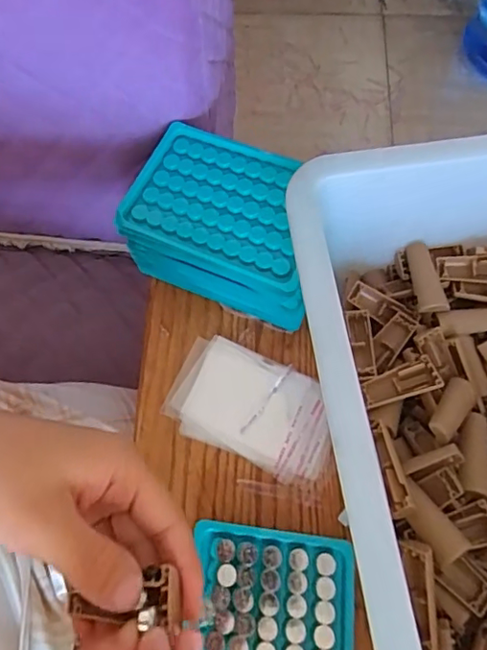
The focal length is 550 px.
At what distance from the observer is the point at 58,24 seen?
32.8cm

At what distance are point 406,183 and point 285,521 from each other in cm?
22.4

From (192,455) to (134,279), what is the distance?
20.9 cm

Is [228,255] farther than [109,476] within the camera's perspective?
Yes

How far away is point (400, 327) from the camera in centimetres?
38.1

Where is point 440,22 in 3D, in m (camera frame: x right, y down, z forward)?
(0.436, -0.666, 1.133)

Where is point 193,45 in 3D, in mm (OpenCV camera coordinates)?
(-33, -186, 339)

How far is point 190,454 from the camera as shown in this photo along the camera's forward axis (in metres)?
0.39

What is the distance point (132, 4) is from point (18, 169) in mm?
194

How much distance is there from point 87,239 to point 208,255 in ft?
0.75

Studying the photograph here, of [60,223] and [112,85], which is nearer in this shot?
[112,85]

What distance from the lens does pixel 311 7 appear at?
3.897 feet

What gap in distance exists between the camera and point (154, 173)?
377 mm

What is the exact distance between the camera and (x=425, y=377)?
35.4 centimetres

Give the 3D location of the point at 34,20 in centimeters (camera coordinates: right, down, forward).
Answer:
(-13.7, -19.9, 32.6)

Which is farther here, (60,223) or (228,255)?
(60,223)

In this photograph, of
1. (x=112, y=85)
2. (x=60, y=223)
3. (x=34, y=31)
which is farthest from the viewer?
(x=60, y=223)

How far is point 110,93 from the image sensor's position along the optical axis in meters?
0.37

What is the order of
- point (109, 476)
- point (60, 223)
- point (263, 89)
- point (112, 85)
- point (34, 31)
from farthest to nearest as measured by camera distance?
point (263, 89)
point (60, 223)
point (112, 85)
point (34, 31)
point (109, 476)

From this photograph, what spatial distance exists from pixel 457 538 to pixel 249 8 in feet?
4.02

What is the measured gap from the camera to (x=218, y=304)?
0.42 metres

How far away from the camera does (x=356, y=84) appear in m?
1.14

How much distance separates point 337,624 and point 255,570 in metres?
0.05
